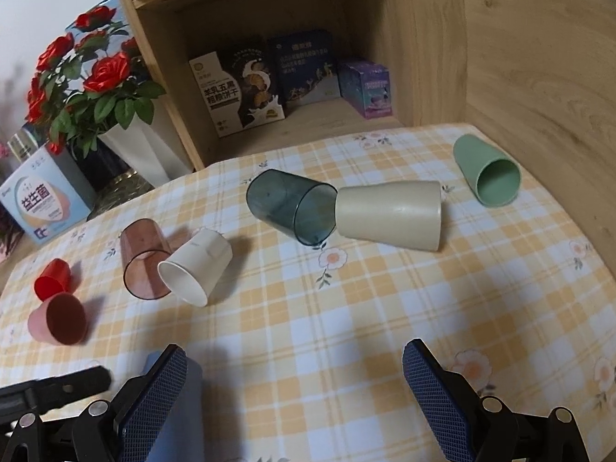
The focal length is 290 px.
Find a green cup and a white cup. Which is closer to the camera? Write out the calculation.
Green cup: at (492, 175), depth ~ 30.2 cm
White cup: at (192, 271), depth ~ 26.5 cm
Depths: 26.5 < 30.2
Answer: white cup
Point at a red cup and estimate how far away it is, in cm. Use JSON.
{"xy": [60, 320], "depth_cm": 29.2}
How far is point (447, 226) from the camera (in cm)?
29.7
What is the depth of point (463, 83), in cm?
39.4
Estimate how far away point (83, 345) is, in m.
0.307
